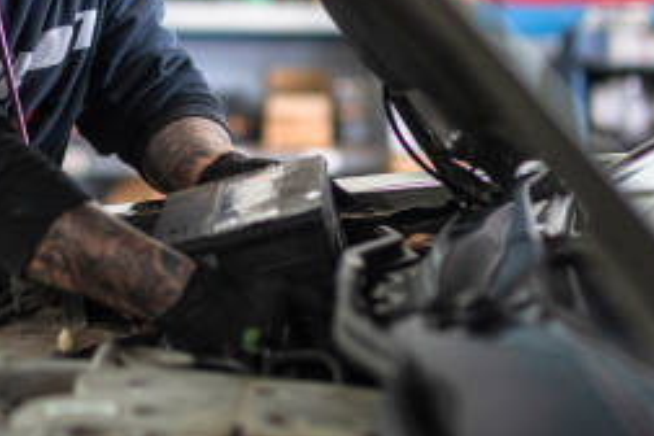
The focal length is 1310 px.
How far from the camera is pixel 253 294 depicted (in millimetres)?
1437

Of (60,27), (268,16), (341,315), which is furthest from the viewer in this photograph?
(268,16)

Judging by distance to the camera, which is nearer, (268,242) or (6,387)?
(6,387)

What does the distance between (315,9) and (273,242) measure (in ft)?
16.0

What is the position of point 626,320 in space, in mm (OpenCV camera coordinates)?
(250, 85, 1150)

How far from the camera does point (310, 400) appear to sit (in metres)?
1.13

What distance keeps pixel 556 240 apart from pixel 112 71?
1175 millimetres

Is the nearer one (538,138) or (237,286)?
(538,138)

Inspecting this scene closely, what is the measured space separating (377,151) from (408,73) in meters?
4.92

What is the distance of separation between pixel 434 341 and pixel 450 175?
0.81 meters

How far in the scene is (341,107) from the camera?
6.47 m

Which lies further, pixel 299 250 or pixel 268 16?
pixel 268 16

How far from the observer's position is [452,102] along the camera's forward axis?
1.16 m

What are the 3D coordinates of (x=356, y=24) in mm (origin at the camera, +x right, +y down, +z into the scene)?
(35, -229, 1550)

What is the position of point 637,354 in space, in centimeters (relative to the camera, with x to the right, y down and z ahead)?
(24, 10, 107)

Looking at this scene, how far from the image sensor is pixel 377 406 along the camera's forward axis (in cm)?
113

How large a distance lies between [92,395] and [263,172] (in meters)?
0.63

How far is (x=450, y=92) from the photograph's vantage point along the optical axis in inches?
44.4

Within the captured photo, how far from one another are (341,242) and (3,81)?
777 mm

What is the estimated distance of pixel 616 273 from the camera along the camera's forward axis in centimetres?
101

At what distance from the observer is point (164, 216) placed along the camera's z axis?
1.64 meters

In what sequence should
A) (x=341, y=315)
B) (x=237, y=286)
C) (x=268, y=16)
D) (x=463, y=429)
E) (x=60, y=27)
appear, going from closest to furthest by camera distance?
1. (x=463, y=429)
2. (x=341, y=315)
3. (x=237, y=286)
4. (x=60, y=27)
5. (x=268, y=16)

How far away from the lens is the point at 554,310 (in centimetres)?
111
